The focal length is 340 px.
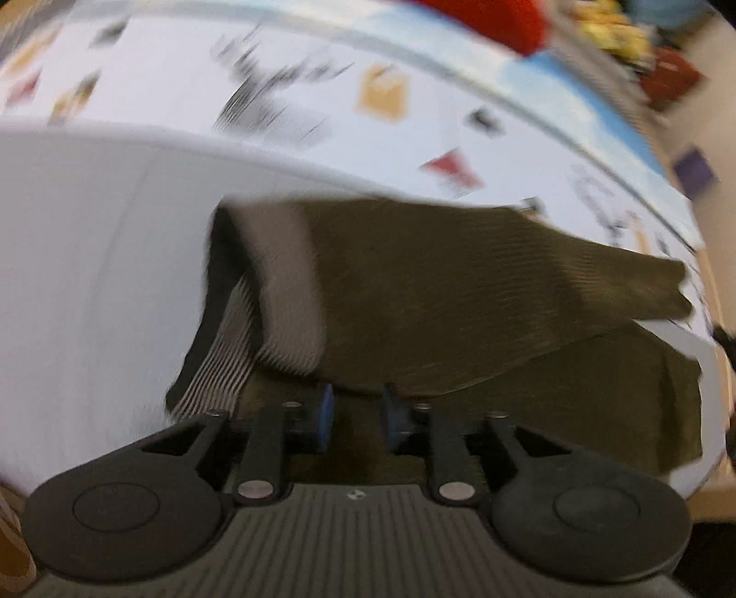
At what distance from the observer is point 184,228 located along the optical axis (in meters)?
0.240

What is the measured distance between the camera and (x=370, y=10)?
0.470 meters

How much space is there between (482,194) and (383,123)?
14.2cm

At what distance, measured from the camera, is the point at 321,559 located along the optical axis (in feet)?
0.140

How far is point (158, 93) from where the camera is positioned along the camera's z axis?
272 mm

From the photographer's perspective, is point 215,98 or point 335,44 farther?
point 335,44

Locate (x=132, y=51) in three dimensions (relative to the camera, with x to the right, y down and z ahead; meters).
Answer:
(-0.296, -0.330, 0.279)

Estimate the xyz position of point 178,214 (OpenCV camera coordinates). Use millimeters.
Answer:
(-145, -72, 242)

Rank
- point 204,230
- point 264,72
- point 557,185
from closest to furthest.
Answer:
point 204,230 → point 264,72 → point 557,185

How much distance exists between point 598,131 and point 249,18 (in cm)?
83.3

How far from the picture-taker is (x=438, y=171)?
1.169 ft

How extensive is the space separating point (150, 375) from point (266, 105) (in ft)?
0.935

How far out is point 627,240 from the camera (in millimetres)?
496

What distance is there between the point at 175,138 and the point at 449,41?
56.3cm

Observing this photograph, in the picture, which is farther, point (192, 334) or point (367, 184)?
point (367, 184)

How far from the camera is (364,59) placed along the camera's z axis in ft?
1.306

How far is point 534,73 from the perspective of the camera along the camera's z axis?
0.597m

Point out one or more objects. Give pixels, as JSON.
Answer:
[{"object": "pants", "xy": [483, 294]}]
